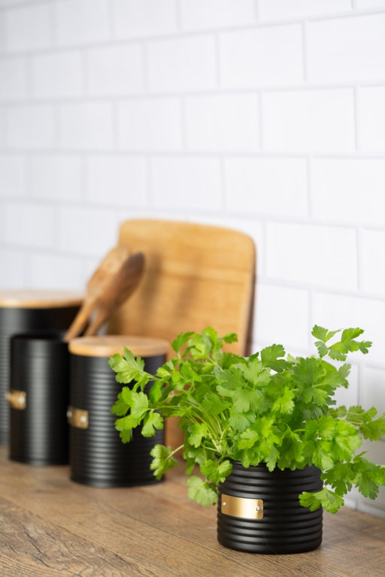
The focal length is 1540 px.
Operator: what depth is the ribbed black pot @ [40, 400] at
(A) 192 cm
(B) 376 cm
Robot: (A)
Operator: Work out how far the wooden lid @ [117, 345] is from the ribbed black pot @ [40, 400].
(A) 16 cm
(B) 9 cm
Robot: (A)
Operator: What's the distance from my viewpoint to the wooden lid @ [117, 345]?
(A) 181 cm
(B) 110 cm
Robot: (A)
